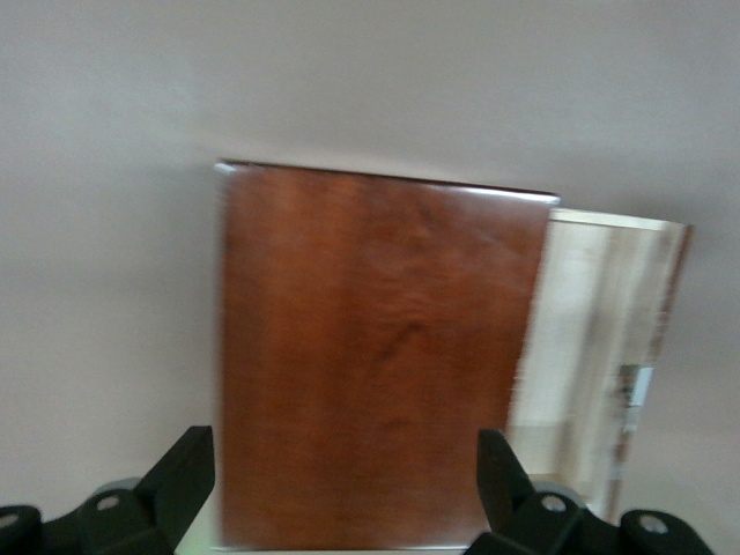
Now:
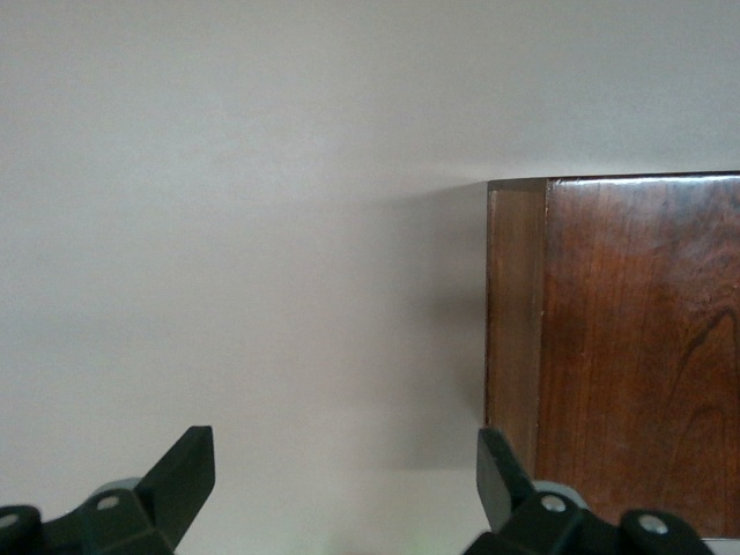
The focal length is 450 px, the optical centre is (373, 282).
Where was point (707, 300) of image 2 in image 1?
[395, 311]
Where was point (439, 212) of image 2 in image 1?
[207, 188]
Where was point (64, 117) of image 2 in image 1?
out of view
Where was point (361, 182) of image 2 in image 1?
[117, 143]
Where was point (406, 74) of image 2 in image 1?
[171, 27]
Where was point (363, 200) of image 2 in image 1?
[119, 164]
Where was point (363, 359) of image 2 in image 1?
[119, 340]
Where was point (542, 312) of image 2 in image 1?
[220, 309]
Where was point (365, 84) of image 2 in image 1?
[123, 31]
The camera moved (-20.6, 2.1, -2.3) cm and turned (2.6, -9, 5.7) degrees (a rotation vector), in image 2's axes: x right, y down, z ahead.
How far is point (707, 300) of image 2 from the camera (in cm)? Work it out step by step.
Match in image 1: (395, 311)
Lens distortion: small
With the camera's turn undone = (395, 311) rotated by (-2.6, 9, -5.7) degrees = (471, 326)
Parallax in x = 471 - 707 = -236 px
Pixels from centre = 471 - 373 = 98 px
Depth = (focal length × move right - pixels from centre × move ahead) / parallax = (450 × (-20.6) - 98 × (-2.3)) / (-236) = (-9270 - (-225.4)) / (-236) = -9044.6 / (-236) = 38.3 cm
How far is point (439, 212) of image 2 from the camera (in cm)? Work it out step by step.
Match in image 1: (207, 188)
Lens distortion: small
With the camera's turn undone = (207, 188) rotated by (-2.6, 9, -5.7) degrees = (277, 225)
Parallax in x = 277 - 439 = -162 px
Pixels from centre = 277 - 373 = -96 px
Depth = (focal length × move right - pixels from centre × move ahead) / parallax = (450 × (-20.6) - (-96) × (-2.3)) / (-162) = (-9270 - 220.8) / (-162) = -9490.8 / (-162) = 58.6 cm
